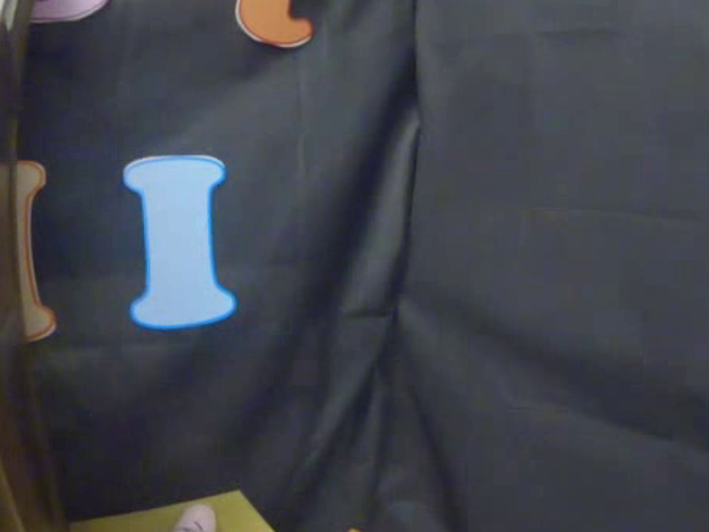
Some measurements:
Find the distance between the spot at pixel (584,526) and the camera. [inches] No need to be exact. ~26 in
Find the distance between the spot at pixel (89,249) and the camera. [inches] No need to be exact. ~26 in
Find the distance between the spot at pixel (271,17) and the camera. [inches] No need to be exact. ~31 in
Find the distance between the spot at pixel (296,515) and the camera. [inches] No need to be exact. ~37 in
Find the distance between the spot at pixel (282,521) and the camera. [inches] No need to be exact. ~36 in
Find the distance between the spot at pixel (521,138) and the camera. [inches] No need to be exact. ~30 in
